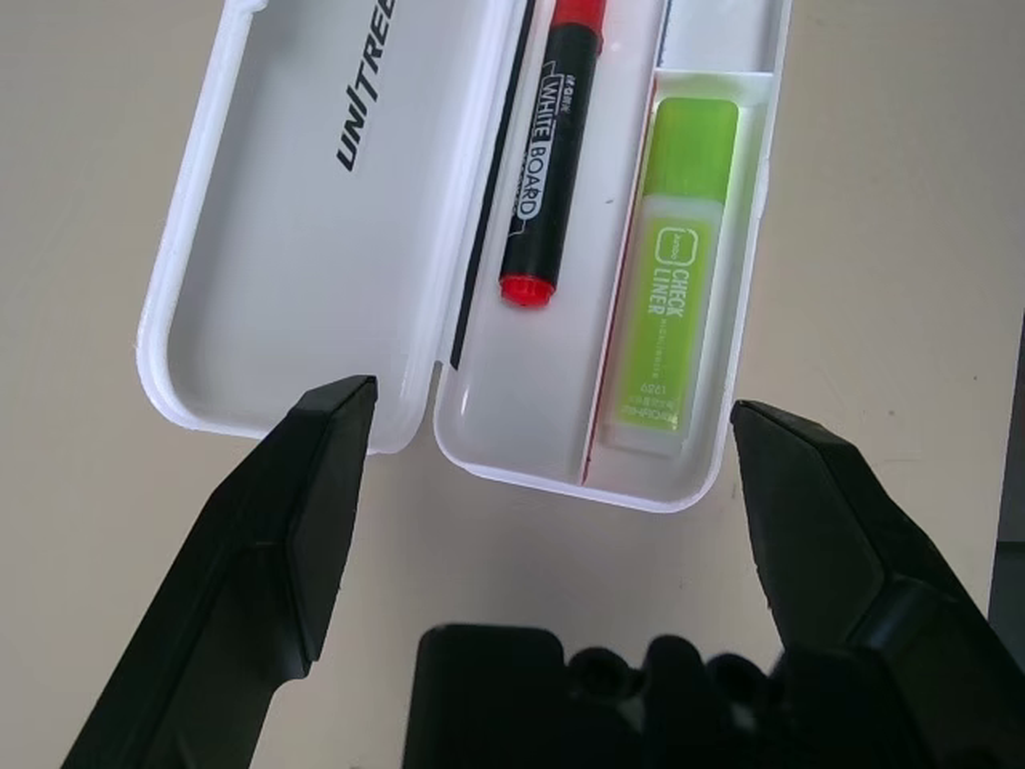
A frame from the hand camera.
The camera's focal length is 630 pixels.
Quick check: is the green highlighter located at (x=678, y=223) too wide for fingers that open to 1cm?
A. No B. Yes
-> B
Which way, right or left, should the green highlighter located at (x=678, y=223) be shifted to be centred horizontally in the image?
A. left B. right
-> A
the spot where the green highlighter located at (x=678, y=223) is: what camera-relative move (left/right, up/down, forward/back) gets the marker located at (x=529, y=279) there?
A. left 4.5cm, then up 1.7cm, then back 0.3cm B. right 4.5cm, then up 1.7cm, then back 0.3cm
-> B
